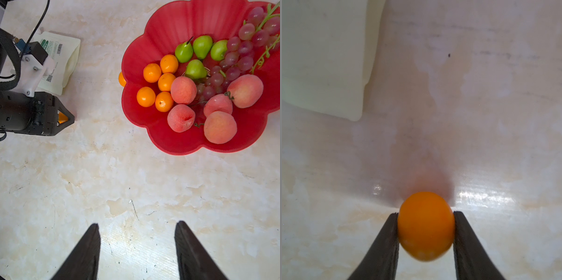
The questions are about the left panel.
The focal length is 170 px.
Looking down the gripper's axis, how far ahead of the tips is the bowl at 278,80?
Still 16.7 cm.
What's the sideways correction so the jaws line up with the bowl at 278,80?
Probably 19.2 cm to the right.
